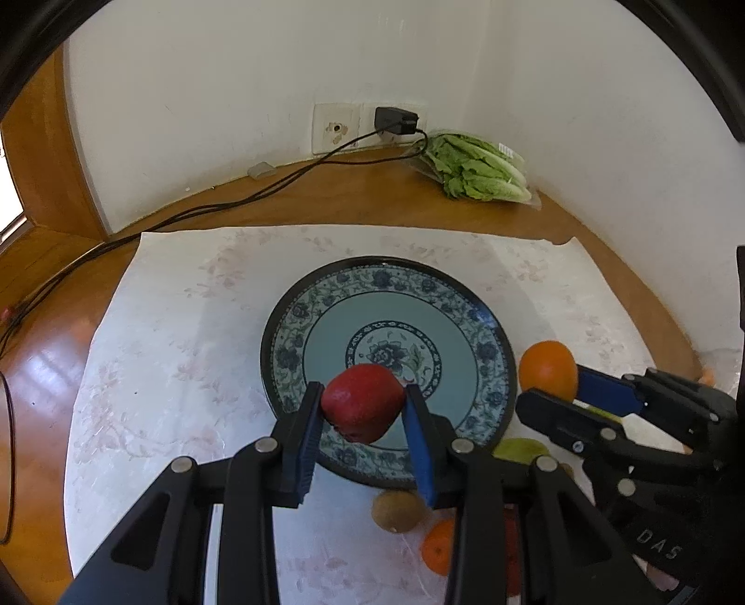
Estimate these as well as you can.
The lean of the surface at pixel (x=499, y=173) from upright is 50°.
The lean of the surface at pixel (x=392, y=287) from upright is 73°.
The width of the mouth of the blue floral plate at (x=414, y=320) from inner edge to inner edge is 16.3cm.
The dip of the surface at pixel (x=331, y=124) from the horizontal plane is 83°.
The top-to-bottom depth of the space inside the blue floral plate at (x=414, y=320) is 1.5cm.
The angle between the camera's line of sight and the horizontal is 48°.
